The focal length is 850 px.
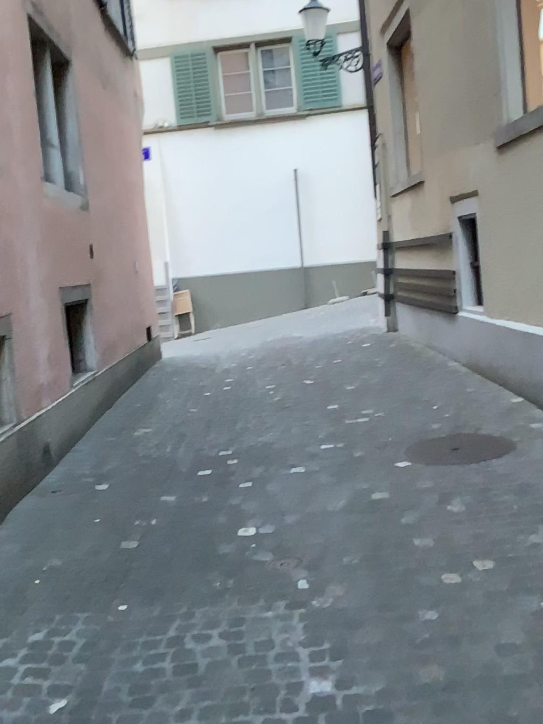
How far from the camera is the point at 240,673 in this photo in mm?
2923

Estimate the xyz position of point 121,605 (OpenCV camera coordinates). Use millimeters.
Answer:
(-617, 999, 3548)

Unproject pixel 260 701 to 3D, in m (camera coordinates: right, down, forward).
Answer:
(-0.03, 1.07, 2.74)

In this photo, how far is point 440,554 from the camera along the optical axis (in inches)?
146

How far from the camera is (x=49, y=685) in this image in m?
2.95

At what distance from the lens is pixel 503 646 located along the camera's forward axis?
9.50 ft

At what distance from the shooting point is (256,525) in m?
4.36

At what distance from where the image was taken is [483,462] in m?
4.91

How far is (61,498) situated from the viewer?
4974 mm

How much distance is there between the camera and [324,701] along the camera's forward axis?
2.70m

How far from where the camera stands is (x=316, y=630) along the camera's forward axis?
3.19 meters

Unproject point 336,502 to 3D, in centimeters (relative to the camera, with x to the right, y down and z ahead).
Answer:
(34, 74, 456)
